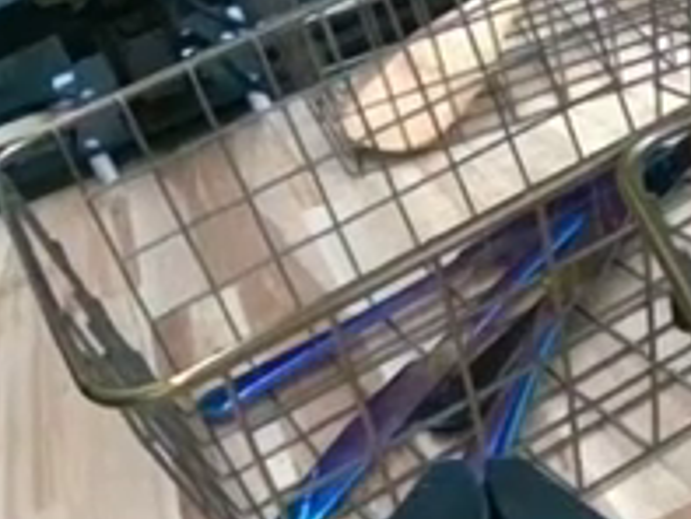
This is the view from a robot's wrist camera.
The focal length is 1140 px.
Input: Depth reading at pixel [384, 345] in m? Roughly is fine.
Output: Approximately 0.45 metres.
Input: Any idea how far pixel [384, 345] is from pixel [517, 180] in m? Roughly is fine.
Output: I'd say 0.13 metres.
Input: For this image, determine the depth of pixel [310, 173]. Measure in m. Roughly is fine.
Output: The depth is 0.62 metres.
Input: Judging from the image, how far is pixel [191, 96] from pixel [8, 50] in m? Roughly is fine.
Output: Just about 0.41 metres.
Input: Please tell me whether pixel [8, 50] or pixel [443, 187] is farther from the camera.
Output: It would be pixel [8, 50].
